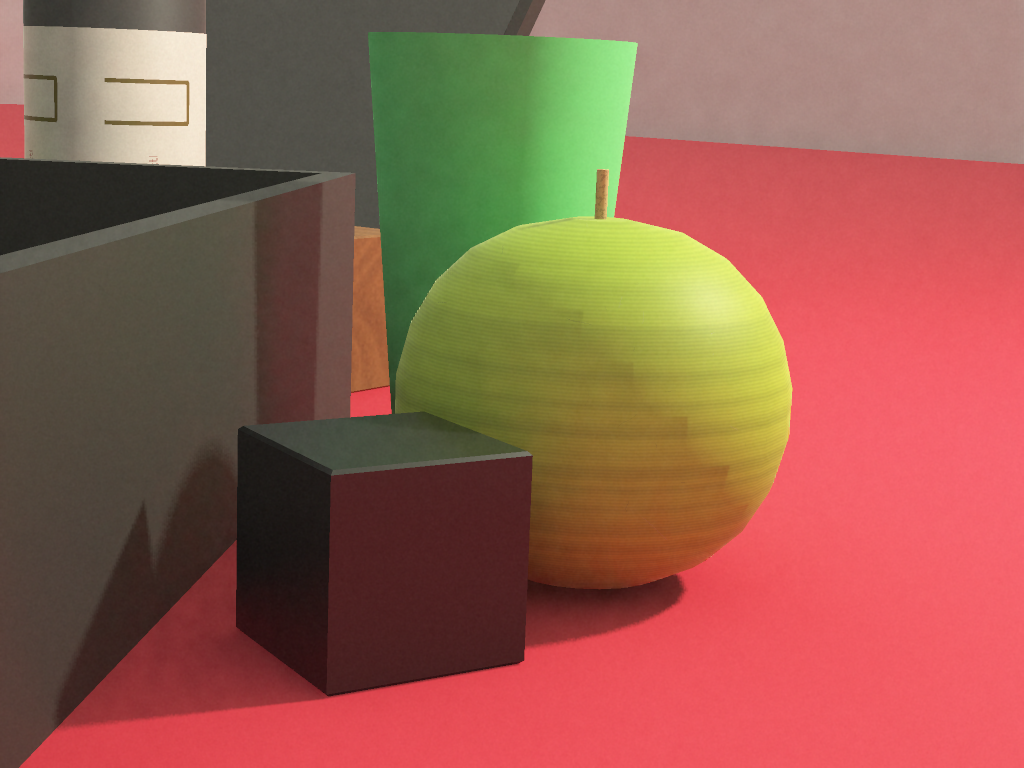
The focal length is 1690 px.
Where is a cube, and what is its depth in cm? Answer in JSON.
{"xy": [382, 548], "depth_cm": 28.7}
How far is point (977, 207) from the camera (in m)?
1.606
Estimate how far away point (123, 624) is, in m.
0.301
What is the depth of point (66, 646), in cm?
27.2
